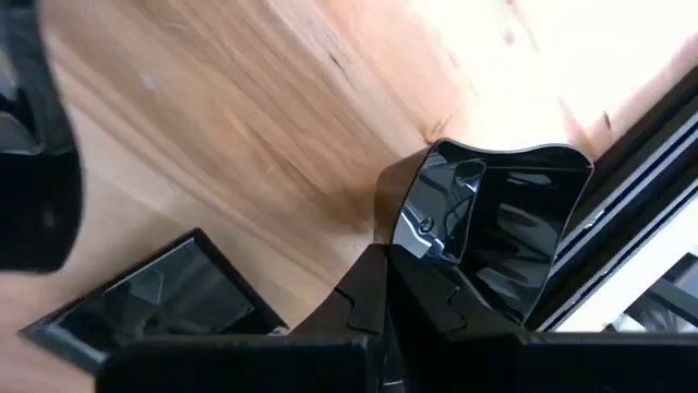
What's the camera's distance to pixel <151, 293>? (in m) About 0.129 m.
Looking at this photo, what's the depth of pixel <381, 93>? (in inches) Approximately 5.4 in.
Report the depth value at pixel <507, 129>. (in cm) I'd say 17.2 cm.
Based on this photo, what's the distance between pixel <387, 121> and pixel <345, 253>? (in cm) I get 6.3 cm.
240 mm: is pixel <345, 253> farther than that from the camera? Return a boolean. False
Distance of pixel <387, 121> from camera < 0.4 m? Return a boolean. True
